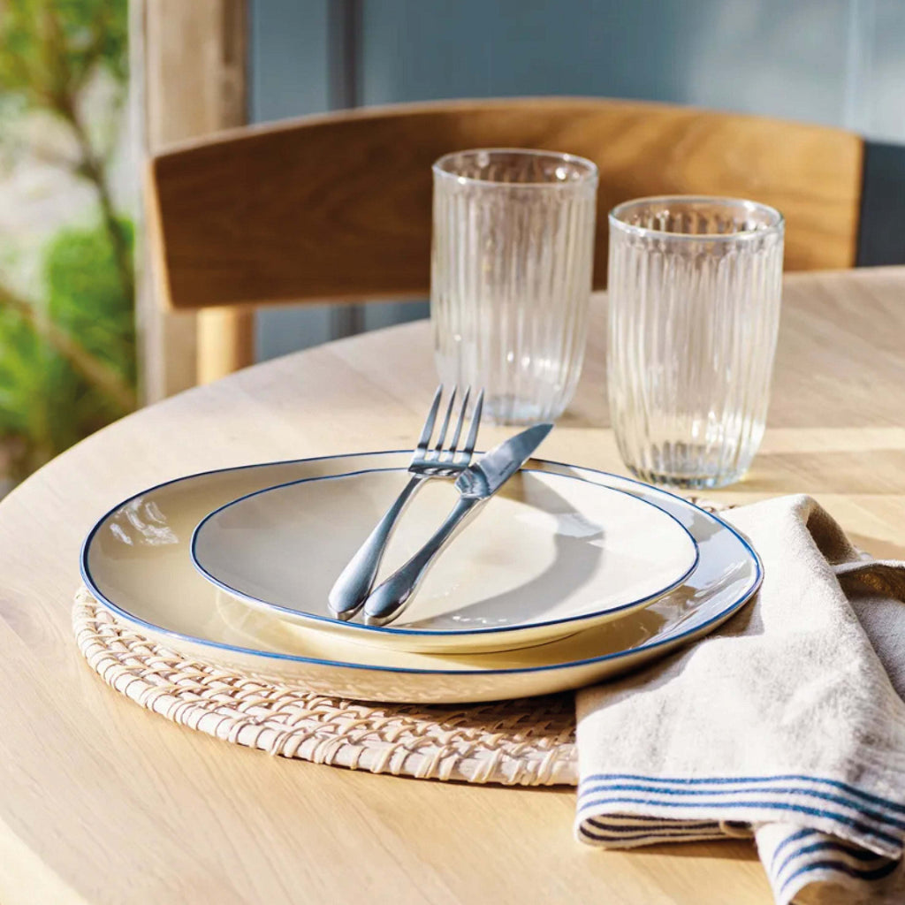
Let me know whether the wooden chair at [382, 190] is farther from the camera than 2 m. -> no
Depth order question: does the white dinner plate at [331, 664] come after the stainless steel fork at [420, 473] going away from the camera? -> no
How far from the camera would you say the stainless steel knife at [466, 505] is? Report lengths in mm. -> 865 mm
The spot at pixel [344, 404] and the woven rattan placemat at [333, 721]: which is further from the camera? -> the spot at pixel [344, 404]
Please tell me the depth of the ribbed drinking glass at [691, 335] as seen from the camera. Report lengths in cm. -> 97.0 cm
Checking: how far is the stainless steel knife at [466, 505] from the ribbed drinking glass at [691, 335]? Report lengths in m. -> 0.168 m
